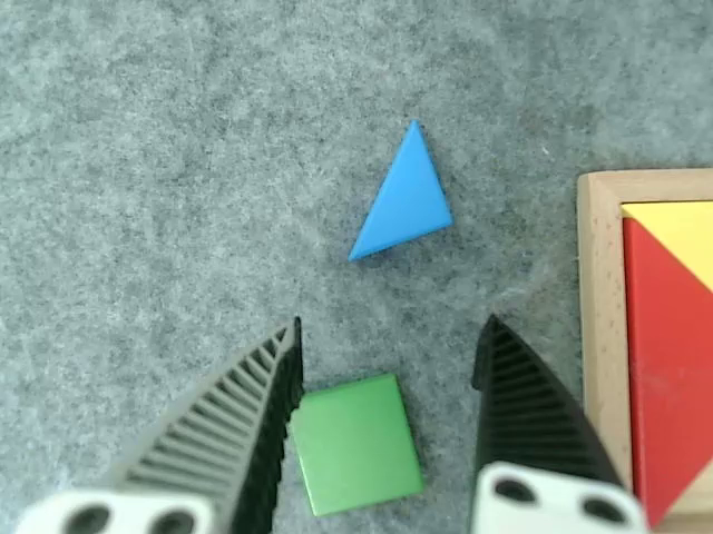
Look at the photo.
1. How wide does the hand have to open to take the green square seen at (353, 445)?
About 3.4 cm, judging by the image.
